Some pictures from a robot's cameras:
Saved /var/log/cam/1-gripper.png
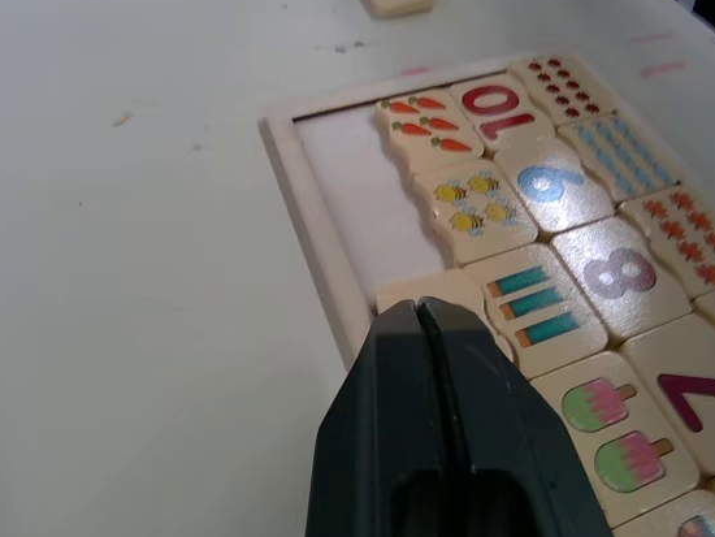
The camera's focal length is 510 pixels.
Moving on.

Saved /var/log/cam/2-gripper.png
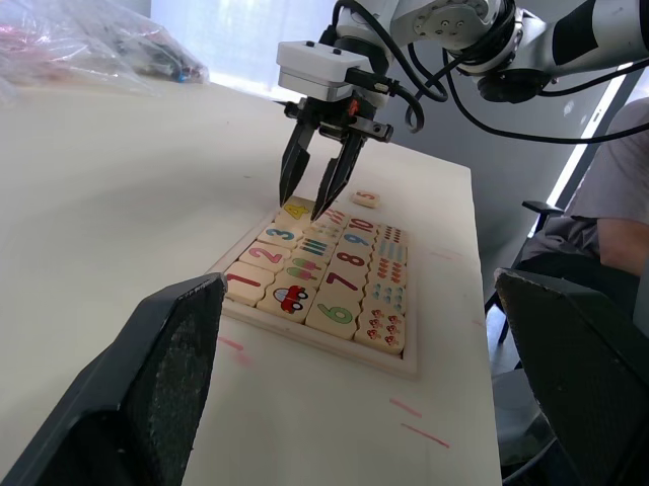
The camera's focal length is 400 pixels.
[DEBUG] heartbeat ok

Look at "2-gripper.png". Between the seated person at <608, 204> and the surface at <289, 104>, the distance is 85 centimetres.
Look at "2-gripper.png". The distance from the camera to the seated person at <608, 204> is 87 centimetres.
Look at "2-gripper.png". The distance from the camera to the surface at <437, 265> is 35 centimetres.
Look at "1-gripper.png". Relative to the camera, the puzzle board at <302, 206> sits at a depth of 16 centimetres.
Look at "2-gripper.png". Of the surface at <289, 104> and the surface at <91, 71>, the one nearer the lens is the surface at <289, 104>.
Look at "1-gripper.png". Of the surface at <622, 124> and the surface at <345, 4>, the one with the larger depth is the surface at <345, 4>.
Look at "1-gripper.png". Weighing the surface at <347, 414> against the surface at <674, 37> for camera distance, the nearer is the surface at <347, 414>.
